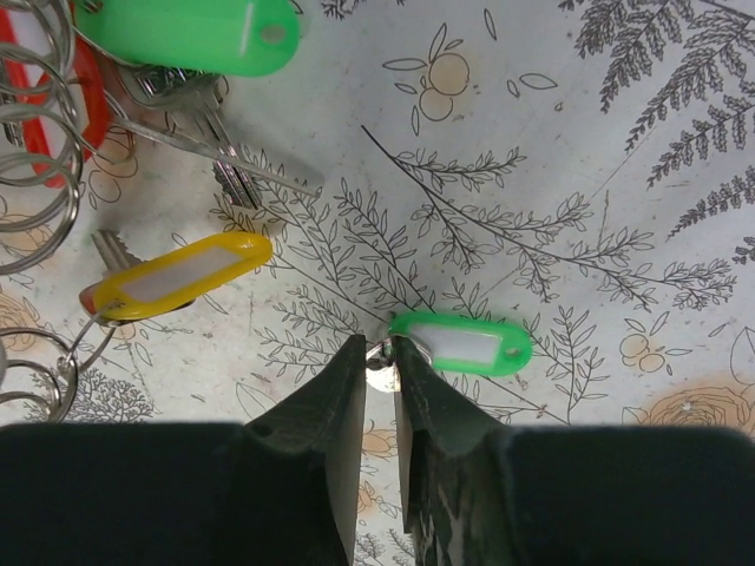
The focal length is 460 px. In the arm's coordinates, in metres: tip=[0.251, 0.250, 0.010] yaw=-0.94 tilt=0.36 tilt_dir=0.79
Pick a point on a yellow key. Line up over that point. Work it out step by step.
Yellow key: at (153, 288)
Where the gripper would land: (380, 334)
Gap right in the picture ≈ -0.052 m
Gap up in the picture ≈ 0.036 m
Picture right, in the arm's axes = (cos(yaw), sin(yaw)) = (cos(-0.94), sin(-0.94)) = (0.590, -0.808)
Picture up, in the arm's axes = (-sin(yaw), cos(yaw)) = (0.808, 0.590)
Move = gap right * picture right + gap up * picture up = -0.052 * (0.590, -0.808) + 0.036 * (0.808, 0.590) = (-0.002, 0.063) m
New position = tip + move = (0.251, 0.250) + (-0.002, 0.063) = (0.249, 0.313) m
Distance to move = sqrt((-0.002)^2 + 0.063^2) = 0.063 m
Lined up to begin with (within 0.02 m)? 0.063 >= 0.02, so no
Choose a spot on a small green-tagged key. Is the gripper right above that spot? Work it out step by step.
Small green-tagged key: at (460, 344)
Where the gripper would land: (380, 334)
Gap right in the picture ≈ 0.026 m
Gap up in the picture ≈ -0.002 m
Picture right, in the arm's axes = (cos(yaw), sin(yaw)) = (cos(-0.94), sin(-0.94)) = (0.590, -0.808)
Picture up, in the arm's axes = (-sin(yaw), cos(yaw)) = (0.808, 0.590)
Move = gap right * picture right + gap up * picture up = 0.026 * (0.590, -0.808) + (-0.002) * (0.808, 0.590) = (0.014, -0.022) m
New position = tip + move = (0.251, 0.250) + (0.014, -0.022) = (0.265, 0.228) m
Distance to move = sqrt(0.014^2 + (-0.022)^2) = 0.026 m
Lined up (within 0.02 m)? 0.026 >= 0.02, so no
